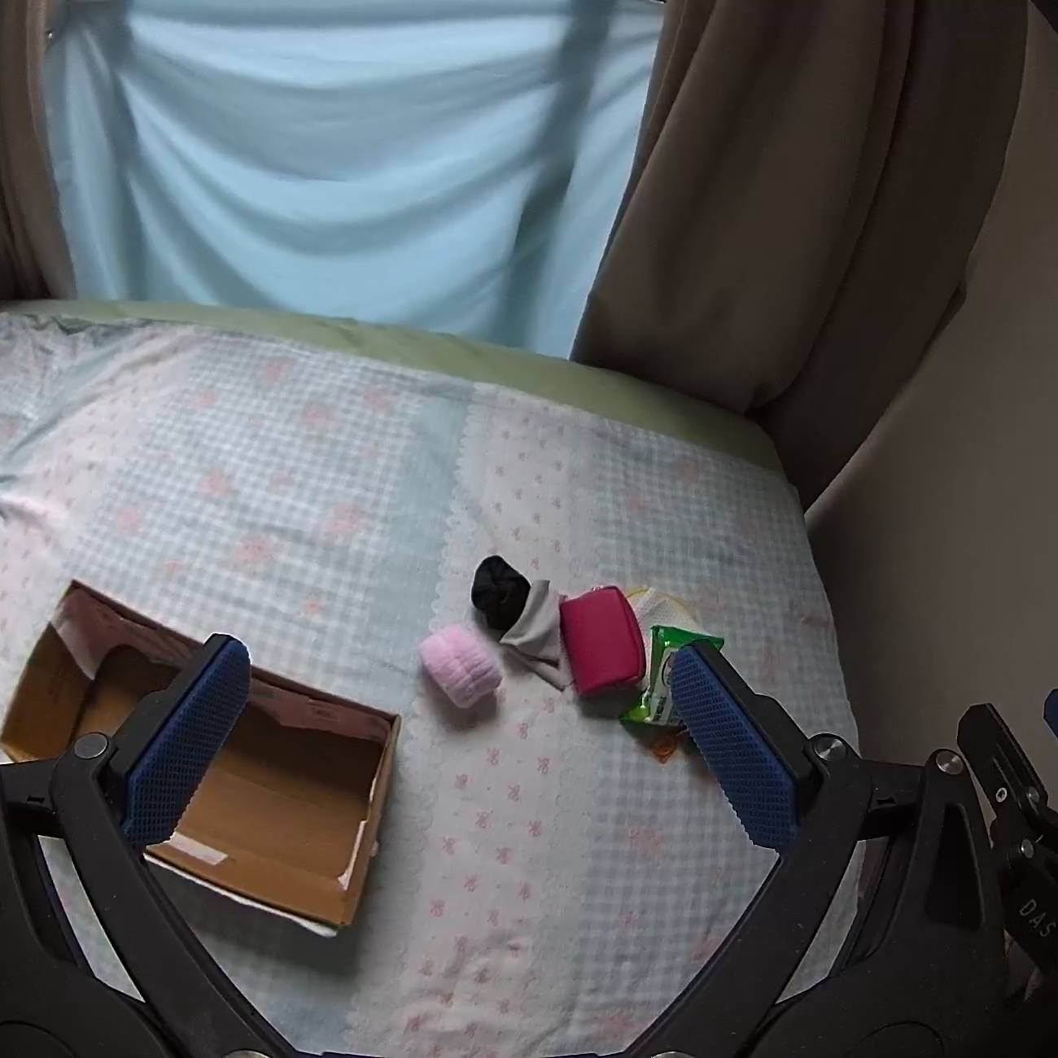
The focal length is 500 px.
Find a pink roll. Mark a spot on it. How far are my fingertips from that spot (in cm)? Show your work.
Where the fingertips would meet: pixel (462, 628), depth ≈ 13.1 cm
Pink roll: pixel (460, 659), depth ≈ 42.4 cm
Ahead = object depth - fingertip depth = 42.4 - 13.1 = 29.3 cm
Right of the fingertips ≈ -0.3 cm
Down from the fingertips ≈ 10.7 cm
Distance = √(ahead² + right² + down²) = √(29.3² + (-0.3)² + 10.7²) = 31.2 cm
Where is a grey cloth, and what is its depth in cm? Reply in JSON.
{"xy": [536, 633], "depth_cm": 47.2}
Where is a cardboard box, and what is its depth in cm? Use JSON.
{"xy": [279, 824], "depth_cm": 34.2}
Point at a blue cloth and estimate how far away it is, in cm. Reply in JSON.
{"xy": [419, 163], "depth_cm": 76.4}
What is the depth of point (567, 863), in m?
0.355
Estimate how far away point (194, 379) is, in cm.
65.5
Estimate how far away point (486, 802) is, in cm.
38.9
